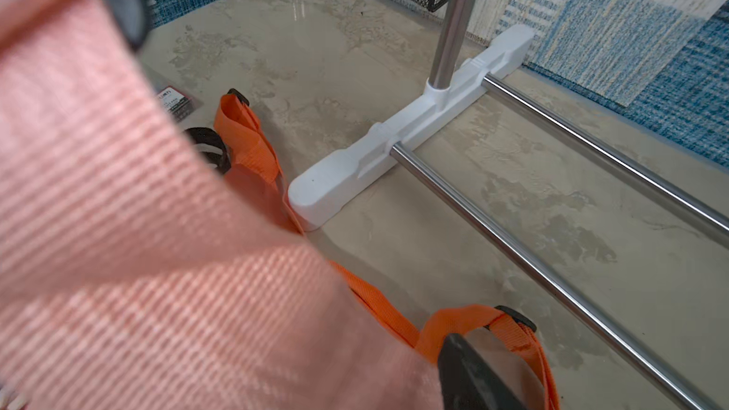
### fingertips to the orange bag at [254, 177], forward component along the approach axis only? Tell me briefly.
20.1 cm from the fingertips.

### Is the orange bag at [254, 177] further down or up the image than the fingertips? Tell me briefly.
In the image, the orange bag at [254, 177] appears further up.

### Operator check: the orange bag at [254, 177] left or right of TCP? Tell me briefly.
Left for the orange bag at [254, 177].

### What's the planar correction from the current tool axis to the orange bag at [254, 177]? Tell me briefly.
Shift 7.8 cm left and 4.6 cm down.

